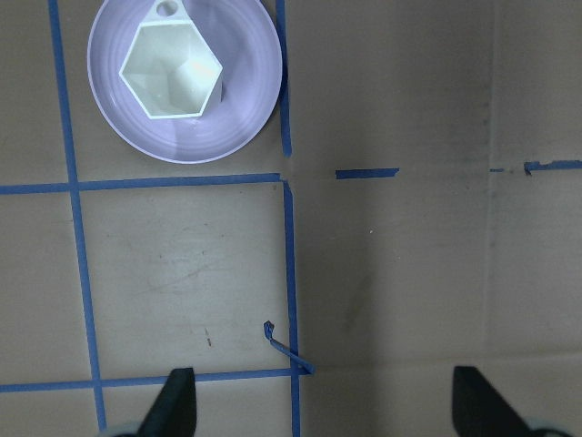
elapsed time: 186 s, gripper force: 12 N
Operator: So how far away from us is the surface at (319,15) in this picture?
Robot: Approximately 45.1 cm.
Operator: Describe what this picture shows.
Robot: A white six-sided cup sits on a pale purple plate on a grey-brown surface marked with a grid of blue tape, with dark gripper fingers at the bottom edge.
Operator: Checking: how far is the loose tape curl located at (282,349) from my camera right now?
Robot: I'd say 52.9 cm.
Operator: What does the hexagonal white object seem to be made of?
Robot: Plastic
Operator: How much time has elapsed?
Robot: 186 s
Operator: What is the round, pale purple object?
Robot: A plate or shallow dish
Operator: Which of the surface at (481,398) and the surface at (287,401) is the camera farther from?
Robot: The more distant is the surface at (287,401).
